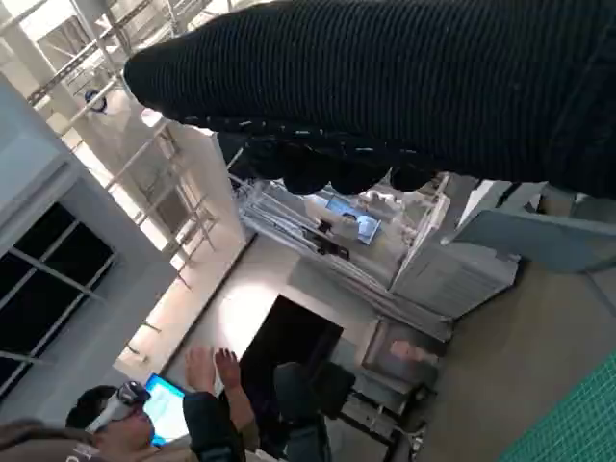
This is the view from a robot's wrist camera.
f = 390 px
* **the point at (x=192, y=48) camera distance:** 0.080 m
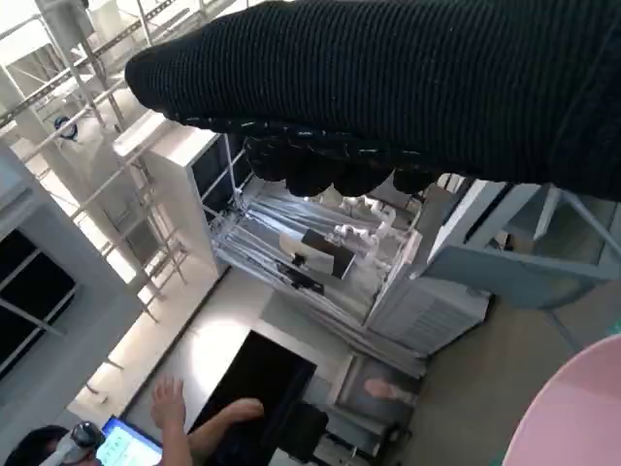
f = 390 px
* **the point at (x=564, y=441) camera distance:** 0.223 m
